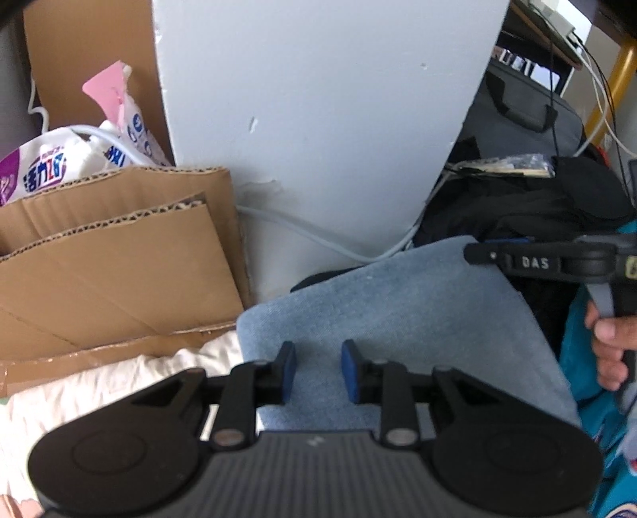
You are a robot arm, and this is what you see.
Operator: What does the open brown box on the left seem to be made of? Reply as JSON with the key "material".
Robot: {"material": "corrugated cardboard"}
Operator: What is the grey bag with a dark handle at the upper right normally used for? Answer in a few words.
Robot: Carrying belongings
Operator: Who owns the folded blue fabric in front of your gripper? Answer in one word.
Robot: Unknown
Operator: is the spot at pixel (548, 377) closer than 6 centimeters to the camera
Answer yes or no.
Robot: No.
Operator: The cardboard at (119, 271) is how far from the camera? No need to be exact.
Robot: 16 centimeters.
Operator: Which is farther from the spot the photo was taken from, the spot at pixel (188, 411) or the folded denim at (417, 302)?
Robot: The folded denim at (417, 302).
